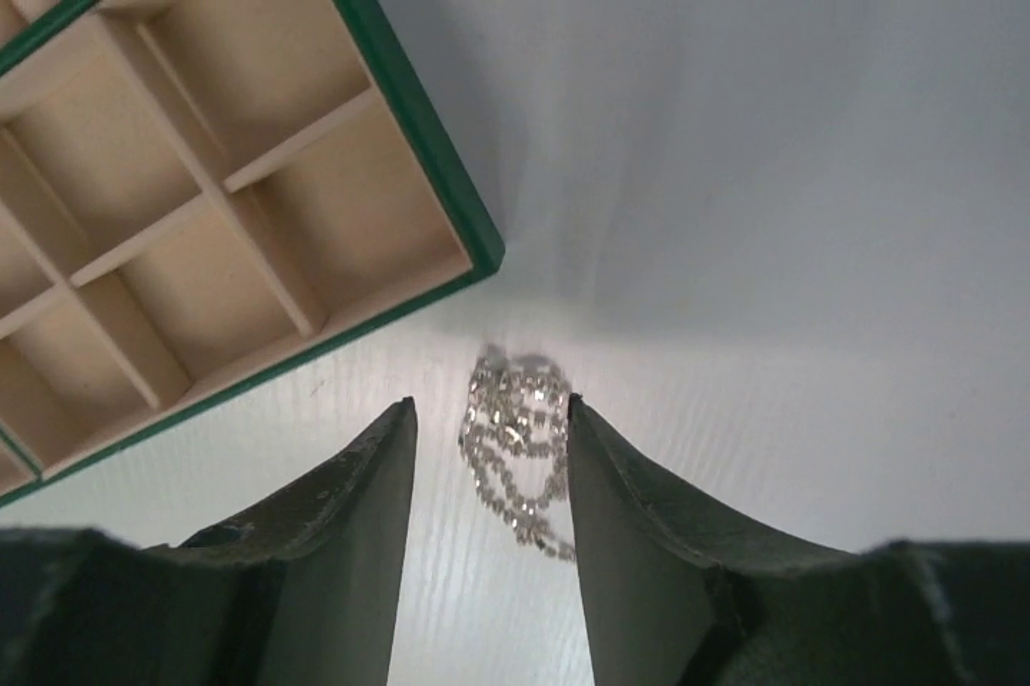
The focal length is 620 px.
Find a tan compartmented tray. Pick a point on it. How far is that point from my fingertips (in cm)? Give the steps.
Where the fingertips would meet: at (490, 413), depth ≈ 14.9 cm
Tan compartmented tray: at (165, 213), depth ≈ 15.6 cm
Forward = object depth - fingertip depth = 15.6 - 14.9 = 0.7 cm
Right of the fingertips ≈ -8.3 cm
Down from the fingertips ≈ -5.0 cm
Distance = sqrt(forward^2 + right^2 + down^2) = sqrt(0.7^2 + (-8.3)^2 + (-5.0)^2) = 9.7 cm
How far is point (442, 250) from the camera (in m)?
0.151
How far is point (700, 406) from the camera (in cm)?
17.1
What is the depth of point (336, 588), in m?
0.070
